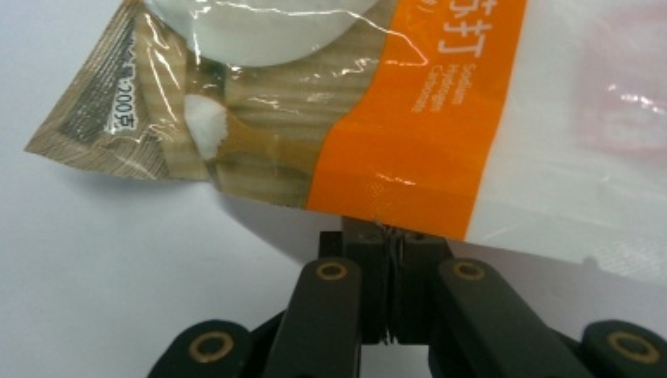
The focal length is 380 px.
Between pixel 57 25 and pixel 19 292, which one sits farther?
pixel 57 25

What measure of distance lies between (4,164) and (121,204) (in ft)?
0.178

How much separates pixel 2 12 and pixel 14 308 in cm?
13.2

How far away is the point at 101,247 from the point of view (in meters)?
0.138

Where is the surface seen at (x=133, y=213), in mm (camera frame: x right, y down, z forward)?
(-74, 9, 141)

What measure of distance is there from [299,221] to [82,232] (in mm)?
82

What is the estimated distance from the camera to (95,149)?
10.9cm

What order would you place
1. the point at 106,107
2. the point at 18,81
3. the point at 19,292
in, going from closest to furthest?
the point at 106,107 → the point at 19,292 → the point at 18,81

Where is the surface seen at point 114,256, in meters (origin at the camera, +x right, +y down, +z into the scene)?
(-0.079, 0.024, 0.137)

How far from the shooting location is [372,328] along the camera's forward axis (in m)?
0.078

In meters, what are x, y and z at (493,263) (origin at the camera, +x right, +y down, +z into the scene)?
(0.052, 0.024, 0.122)

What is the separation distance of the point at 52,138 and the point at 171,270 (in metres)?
0.055

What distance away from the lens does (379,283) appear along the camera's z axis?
0.078 meters

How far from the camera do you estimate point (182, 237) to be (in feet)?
0.447

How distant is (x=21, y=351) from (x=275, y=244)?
0.094 metres

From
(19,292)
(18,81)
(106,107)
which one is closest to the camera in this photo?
(106,107)

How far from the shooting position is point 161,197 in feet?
0.462

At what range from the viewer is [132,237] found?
13.8 centimetres

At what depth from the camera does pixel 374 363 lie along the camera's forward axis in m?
0.118

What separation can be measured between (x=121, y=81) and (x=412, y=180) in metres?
0.095

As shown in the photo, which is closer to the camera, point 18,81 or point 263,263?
point 263,263

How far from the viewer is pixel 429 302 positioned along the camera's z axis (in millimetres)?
74

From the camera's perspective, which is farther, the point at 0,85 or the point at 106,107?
the point at 0,85
